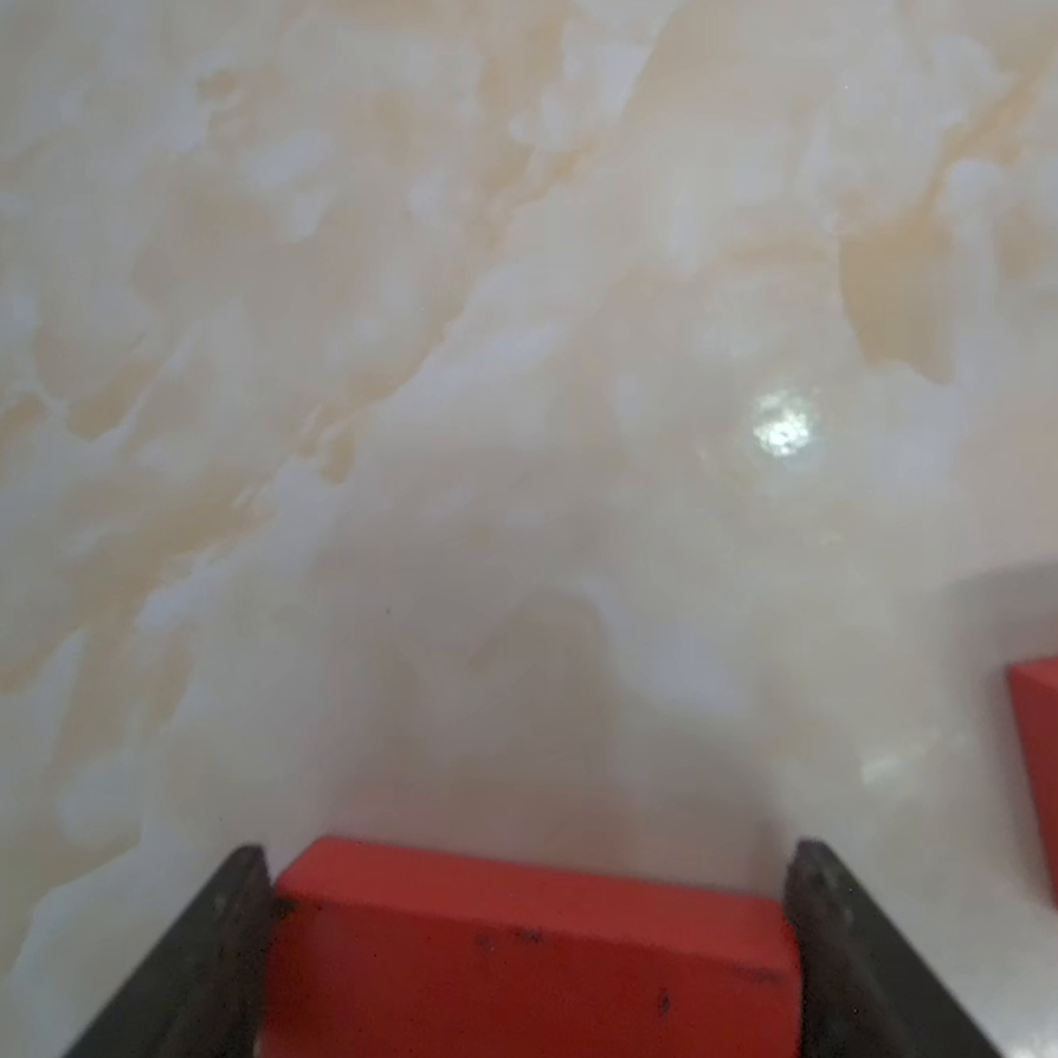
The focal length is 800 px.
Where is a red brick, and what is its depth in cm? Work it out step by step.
Position in the image: (515, 1018)
Opposite edges: (267, 998), (797, 1043)
Size in the image = √((797 - 267)² + (1043 - 998)²) = 532 px
Actual size ≈ 5.8 cm
Distance = focal length · actual size / size in the image = 800 · 5.8 / 532 = 8.7 cm
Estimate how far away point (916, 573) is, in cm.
9.9
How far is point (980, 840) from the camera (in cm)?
9.6
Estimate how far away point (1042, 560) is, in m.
0.098
